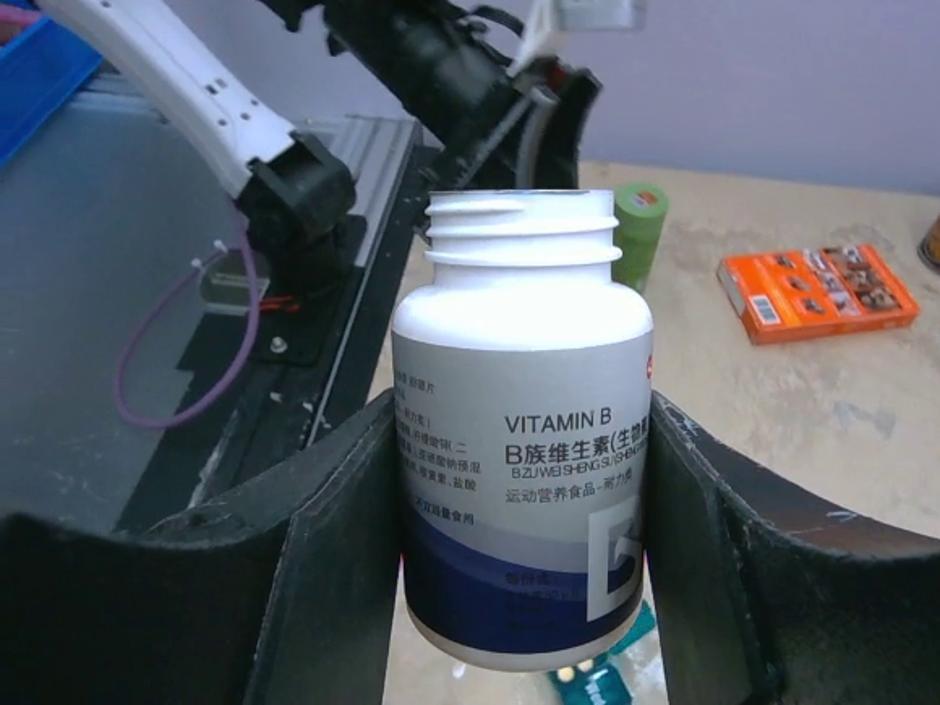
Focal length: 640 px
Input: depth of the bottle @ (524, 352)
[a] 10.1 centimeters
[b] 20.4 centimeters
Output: [a]
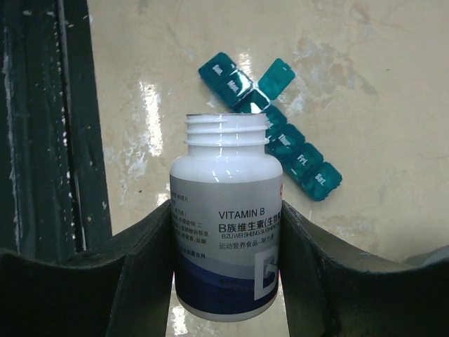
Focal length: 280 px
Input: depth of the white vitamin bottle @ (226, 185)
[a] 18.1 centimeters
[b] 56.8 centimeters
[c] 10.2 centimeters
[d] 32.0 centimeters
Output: [c]
